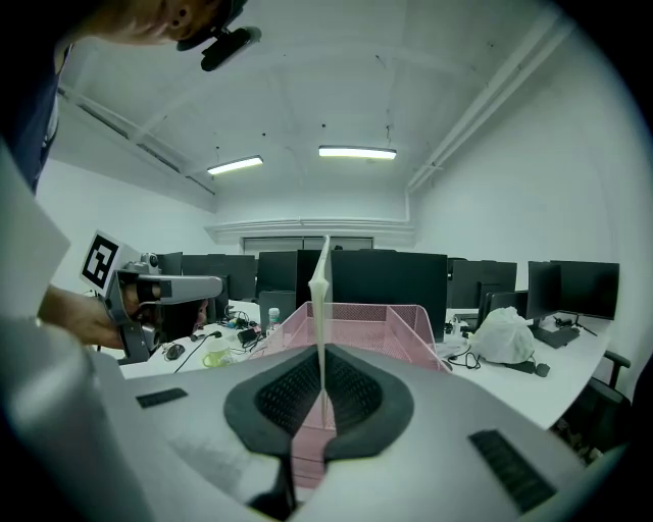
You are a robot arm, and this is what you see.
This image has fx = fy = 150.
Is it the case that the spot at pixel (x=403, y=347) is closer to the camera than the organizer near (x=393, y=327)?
Yes
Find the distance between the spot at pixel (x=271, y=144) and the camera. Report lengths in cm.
238.3
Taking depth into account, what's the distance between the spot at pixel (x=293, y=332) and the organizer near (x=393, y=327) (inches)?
9.0
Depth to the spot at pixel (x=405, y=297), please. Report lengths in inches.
18.4
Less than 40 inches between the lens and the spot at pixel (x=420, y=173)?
No
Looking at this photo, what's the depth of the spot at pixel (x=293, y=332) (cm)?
31.0
